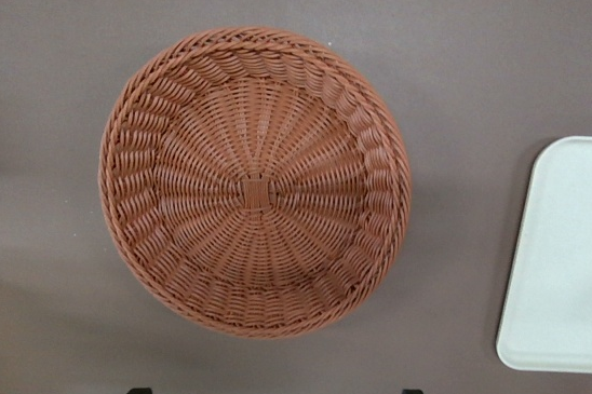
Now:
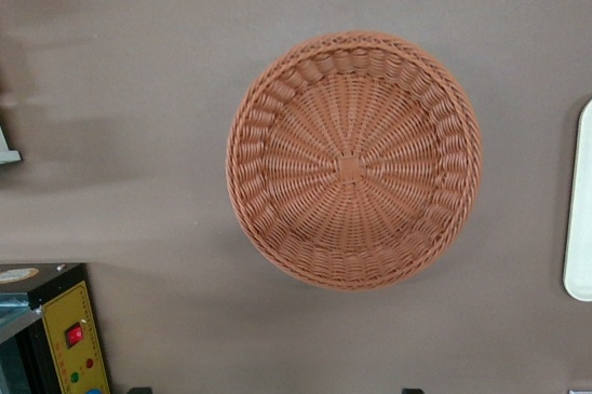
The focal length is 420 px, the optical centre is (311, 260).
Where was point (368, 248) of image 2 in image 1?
[276, 287]
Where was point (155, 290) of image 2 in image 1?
[26, 306]
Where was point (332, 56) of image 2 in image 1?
[236, 55]
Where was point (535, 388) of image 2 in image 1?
out of view
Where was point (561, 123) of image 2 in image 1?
[512, 168]
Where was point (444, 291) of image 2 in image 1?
[362, 342]
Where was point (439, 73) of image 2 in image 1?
[365, 96]
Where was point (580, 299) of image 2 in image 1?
[512, 367]
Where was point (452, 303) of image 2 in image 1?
[370, 356]
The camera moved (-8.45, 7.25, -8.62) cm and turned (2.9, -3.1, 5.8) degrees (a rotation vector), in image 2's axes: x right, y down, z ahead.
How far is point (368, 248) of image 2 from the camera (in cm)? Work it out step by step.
Same point in image 1: (276, 287)
Lens distortion: small
Corrected for the turn = (276, 287) rotated by (-2.9, 3.1, -5.8) degrees = (303, 311)
Shift in x = 303 - 368 = -65 px
Pixels from centre = 303 - 311 = -8 px
Depth = (focal length * move right - pixels from centre * move ahead) / shift = (420 * (-8.45) - (-8) * (-8.62)) / (-65) = (-3549 - 68.96) / (-65) = -3617.96 / (-65) = 55.7 cm
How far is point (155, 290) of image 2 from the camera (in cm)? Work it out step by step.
Same point in image 1: (26, 306)
Lens distortion: small
Corrected for the turn = (26, 306) rotated by (-2.9, 3.1, -5.8) degrees = (63, 352)
Shift in x = 63 - 155 = -92 px
Pixels from centre = 63 - 311 = -248 px
Depth = (focal length * move right - pixels from centre * move ahead) / shift = (420 * (-8.45) - (-248) * (-8.62)) / (-92) = (-3549 - 2137.76) / (-92) = -5686.76 / (-92) = 61.8 cm
